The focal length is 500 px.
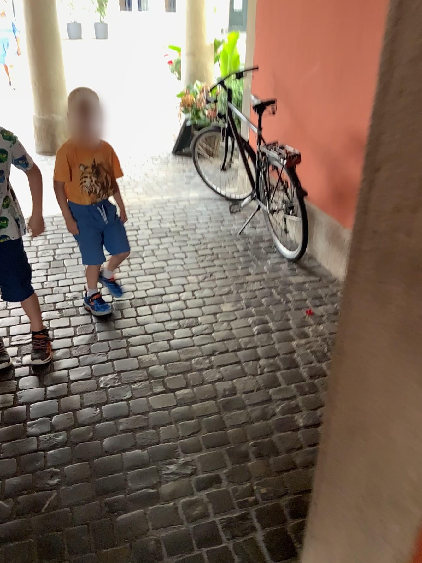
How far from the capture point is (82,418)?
204 cm

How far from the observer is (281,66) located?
3556 mm

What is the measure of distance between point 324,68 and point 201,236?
1412 millimetres

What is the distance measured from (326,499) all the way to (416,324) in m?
0.43

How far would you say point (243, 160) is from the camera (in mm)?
3590

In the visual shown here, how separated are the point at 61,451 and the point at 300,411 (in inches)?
38.0

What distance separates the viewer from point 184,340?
2.55 m

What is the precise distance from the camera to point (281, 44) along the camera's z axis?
352 centimetres

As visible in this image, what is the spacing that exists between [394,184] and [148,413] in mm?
1767

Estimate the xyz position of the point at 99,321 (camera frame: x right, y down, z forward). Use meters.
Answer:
(-0.59, 0.21, 2.67)

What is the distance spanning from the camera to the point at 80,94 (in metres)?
2.20

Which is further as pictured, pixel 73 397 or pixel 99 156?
pixel 99 156

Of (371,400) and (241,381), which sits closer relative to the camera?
(371,400)

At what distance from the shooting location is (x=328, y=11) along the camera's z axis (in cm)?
290

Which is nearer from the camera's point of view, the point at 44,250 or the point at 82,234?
the point at 82,234

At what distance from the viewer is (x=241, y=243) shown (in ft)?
11.8

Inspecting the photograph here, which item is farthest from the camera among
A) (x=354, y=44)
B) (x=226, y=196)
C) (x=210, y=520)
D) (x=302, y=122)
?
(x=226, y=196)

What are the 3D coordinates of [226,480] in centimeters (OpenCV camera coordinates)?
(6, 71, 181)

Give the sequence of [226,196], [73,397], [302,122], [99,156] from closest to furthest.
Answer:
1. [73,397]
2. [99,156]
3. [302,122]
4. [226,196]

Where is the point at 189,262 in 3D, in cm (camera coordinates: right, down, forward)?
(-15, -13, 334)

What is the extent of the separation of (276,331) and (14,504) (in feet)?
4.78

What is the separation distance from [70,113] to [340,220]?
5.92ft

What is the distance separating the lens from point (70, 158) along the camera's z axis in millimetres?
2349
